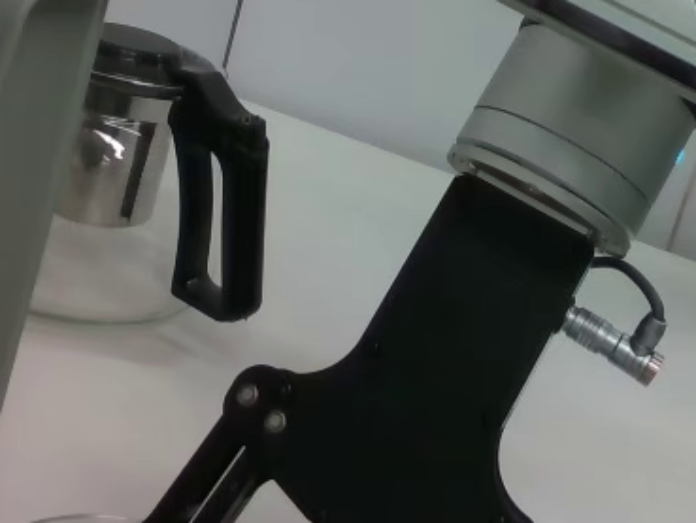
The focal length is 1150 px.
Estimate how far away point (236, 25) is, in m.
0.93
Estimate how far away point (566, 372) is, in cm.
60.0
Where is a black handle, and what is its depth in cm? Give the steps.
Position in the image: (212, 123)
Opposite edges: (218, 72), (218, 320)
Size in the image = 320 − 72 = 248 px
Actual size ≈ 10.9 cm
Depth = focal length × actual size ÷ size in the image = 1150 × 10.9 ÷ 248 = 50.5 cm
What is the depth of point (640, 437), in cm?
55.6
